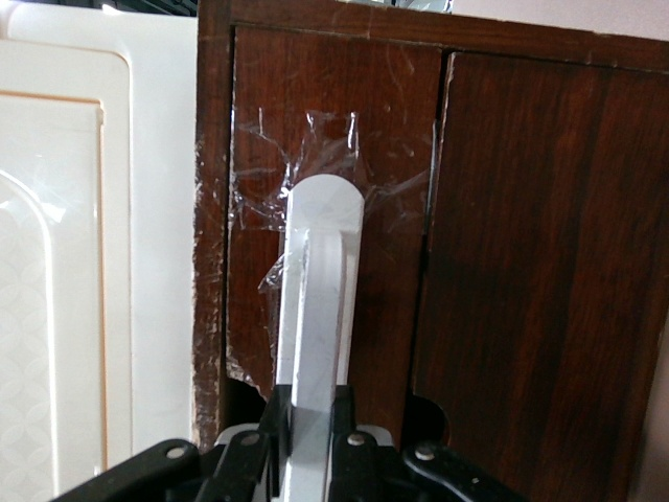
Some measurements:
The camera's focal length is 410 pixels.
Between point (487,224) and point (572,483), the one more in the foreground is point (487,224).
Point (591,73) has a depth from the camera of 15.7 cm.
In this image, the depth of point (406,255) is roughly 16.7 cm.
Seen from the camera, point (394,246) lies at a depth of 16.6 cm.
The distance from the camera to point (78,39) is 15.7 cm.
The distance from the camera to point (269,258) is 16.6 cm.
